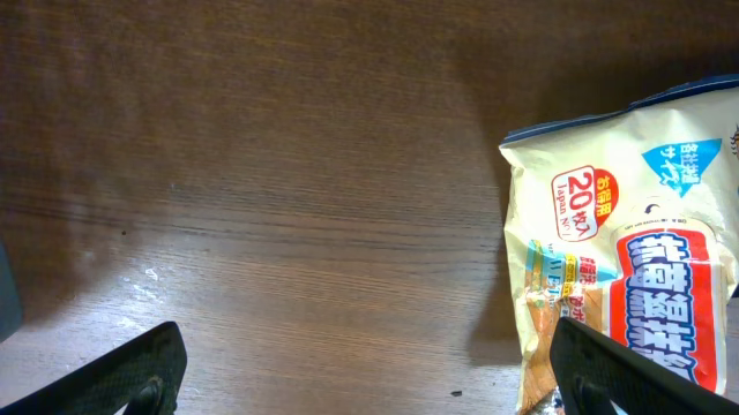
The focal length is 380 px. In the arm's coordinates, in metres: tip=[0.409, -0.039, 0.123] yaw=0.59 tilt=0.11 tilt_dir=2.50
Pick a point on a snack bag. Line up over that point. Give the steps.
Snack bag: at (621, 220)
Going straight down, the gripper lands at: (377, 188)
Error right in the image ≈ 0.126 m
Error up in the image ≈ -0.005 m
Image right, in the arm's axes = (cos(yaw), sin(yaw)) = (cos(0.59), sin(0.59)) = (0.831, 0.556)
Image up, in the arm's axes = (-sin(yaw), cos(yaw)) = (-0.556, 0.831)
Move = error right × image right + error up × image up = 0.126 × (0.831, 0.556) + (-0.005) × (-0.556, 0.831) = (0.107, 0.066) m
New position = tip + move = (0.409, -0.039) + (0.107, 0.066) = (0.516, 0.027) m
Length of the move = √(0.107² + 0.066²) = 0.126 m
Lined up already (within 0.02 m)? 0.126 ≥ 0.02, so no
